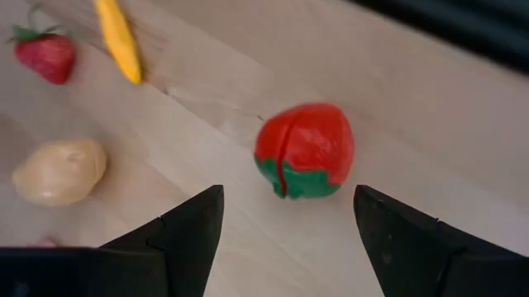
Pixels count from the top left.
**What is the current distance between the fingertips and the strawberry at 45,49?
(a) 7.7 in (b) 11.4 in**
(a)

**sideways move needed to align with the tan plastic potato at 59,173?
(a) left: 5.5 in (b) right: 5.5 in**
(a)

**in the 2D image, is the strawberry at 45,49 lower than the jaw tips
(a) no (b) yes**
(a)

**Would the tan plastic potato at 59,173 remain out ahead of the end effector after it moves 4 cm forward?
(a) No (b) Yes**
(b)

